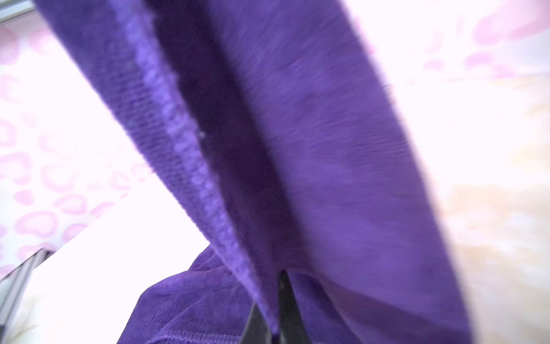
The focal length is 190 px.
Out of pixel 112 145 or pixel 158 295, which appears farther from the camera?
pixel 112 145

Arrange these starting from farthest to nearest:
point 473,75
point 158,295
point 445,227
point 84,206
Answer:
1. point 84,206
2. point 473,75
3. point 158,295
4. point 445,227

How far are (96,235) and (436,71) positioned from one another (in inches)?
29.25

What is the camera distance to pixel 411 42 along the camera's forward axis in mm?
327

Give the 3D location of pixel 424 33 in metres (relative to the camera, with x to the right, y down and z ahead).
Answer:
(0.243, -0.210, 0.310)

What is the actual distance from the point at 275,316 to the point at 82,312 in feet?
1.246

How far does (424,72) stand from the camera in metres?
0.340

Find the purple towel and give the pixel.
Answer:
[297, 149]

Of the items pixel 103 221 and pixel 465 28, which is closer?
pixel 465 28

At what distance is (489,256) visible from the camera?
0.143 metres

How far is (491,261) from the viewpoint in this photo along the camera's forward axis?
0.463ft

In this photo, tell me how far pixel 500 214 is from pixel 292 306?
0.201 meters

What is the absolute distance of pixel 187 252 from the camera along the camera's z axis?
0.904ft

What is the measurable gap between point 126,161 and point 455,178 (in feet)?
2.384

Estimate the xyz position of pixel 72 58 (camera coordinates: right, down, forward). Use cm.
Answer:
(-4.8, -2.6, 4.6)

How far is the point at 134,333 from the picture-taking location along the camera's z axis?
0.180 meters

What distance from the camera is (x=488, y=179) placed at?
18.1 cm

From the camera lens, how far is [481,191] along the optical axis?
0.578ft
